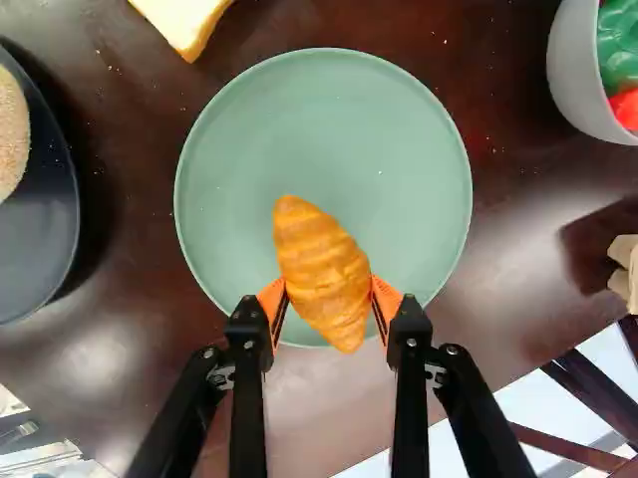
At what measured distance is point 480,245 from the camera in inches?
9.90

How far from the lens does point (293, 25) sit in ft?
0.59

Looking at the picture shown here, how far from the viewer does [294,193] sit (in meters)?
0.20

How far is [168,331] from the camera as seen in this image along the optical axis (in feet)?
0.77

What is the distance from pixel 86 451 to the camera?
260mm

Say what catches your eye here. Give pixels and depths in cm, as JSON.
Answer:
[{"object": "croissant", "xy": [321, 269], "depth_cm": 15.9}, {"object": "green plate", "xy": [399, 149], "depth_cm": 20.3}]

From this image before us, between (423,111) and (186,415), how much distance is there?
0.804 feet

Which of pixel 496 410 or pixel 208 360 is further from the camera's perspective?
pixel 208 360

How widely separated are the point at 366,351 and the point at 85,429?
32.9 centimetres

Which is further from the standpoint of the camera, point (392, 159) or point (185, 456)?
point (392, 159)

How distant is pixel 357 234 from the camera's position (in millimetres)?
221

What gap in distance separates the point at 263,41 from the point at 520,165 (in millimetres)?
259

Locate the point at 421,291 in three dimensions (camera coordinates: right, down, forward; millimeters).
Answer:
(92, 43, 235)

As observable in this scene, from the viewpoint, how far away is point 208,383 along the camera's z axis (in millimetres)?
111

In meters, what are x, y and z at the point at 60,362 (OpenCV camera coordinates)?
(-0.271, 0.117, 0.230)

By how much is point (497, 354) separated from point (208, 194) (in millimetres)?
371

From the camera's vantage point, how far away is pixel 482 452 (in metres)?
0.08

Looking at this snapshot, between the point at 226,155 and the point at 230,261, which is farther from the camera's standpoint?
the point at 230,261
